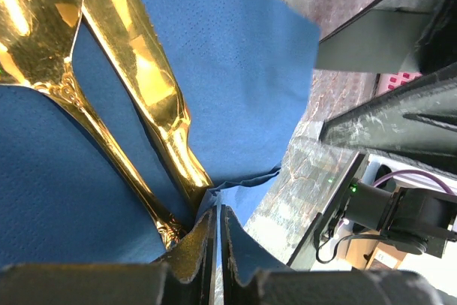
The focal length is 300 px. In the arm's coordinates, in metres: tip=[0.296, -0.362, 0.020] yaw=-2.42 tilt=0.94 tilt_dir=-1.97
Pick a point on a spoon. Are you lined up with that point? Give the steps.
Spoon: pixel (25, 31)
Going straight down, the gripper lands at: (200, 204)
Error right in the image ≈ -0.062 m
Error up in the image ≈ 0.085 m
Image right, in the arm's axes = (cos(yaw), sin(yaw)) = (cos(-2.42), sin(-2.42)) = (-0.751, -0.661)
Image up, in the arm's axes = (-sin(yaw), cos(yaw)) = (0.661, -0.751)
Move = error right * image right + error up * image up = -0.062 * (-0.751, -0.661) + 0.085 * (0.661, -0.751) = (0.103, -0.023) m
Target = tip + move = (0.296, -0.362) + (0.103, -0.023) = (0.399, -0.385) m
Length of the move = sqrt(0.103^2 + (-0.023)^2) = 0.106 m
Lined up (within 0.02 m)? 0.106 >= 0.02, so no
